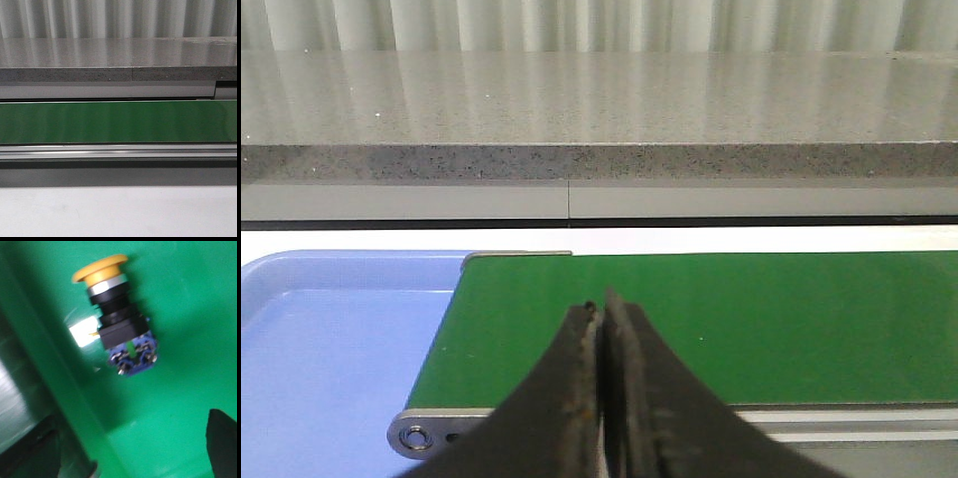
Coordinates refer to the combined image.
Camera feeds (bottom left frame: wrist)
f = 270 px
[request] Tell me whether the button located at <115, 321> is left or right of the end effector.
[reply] left
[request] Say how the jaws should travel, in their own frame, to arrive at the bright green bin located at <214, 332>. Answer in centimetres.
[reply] right 6.5, up 1.5 and forward 11.1
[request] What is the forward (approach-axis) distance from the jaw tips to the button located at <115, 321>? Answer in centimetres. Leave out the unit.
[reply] 8.2
